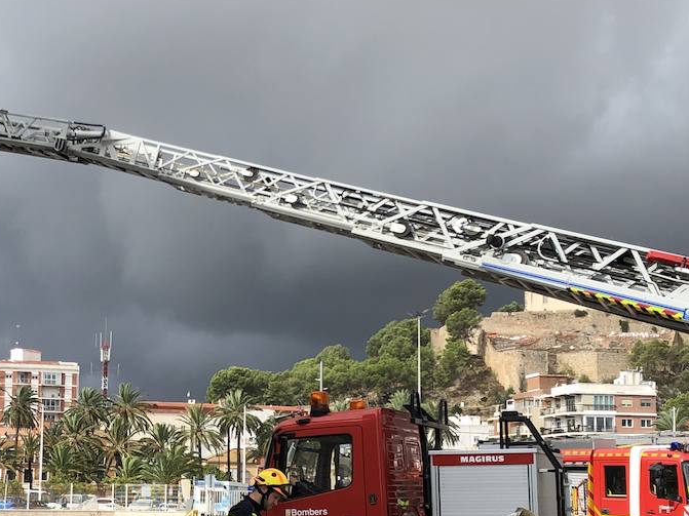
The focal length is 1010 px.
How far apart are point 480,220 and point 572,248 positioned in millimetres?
1294

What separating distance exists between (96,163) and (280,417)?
6.50m

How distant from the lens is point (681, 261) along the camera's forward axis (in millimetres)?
13028

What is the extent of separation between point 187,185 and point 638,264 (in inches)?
266

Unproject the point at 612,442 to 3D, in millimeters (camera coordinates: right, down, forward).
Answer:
(5404, 3780, 20930)

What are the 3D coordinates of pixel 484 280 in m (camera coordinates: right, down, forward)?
(1.91, 0.33, 14.32)

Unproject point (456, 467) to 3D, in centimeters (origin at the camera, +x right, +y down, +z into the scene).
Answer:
(120, 226, 1091)

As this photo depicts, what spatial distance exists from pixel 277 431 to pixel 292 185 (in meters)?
4.73

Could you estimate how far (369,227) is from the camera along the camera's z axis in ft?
47.9

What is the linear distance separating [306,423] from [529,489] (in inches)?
103

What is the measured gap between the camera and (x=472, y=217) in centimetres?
1414

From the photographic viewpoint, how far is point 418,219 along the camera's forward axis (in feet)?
47.5

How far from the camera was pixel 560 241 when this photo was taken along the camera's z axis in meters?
13.6

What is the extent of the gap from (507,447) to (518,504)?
67 cm

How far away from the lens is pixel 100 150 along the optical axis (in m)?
16.2

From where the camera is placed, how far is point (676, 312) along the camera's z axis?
1293cm

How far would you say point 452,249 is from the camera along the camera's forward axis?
14.1m

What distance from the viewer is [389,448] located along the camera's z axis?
11.4 m
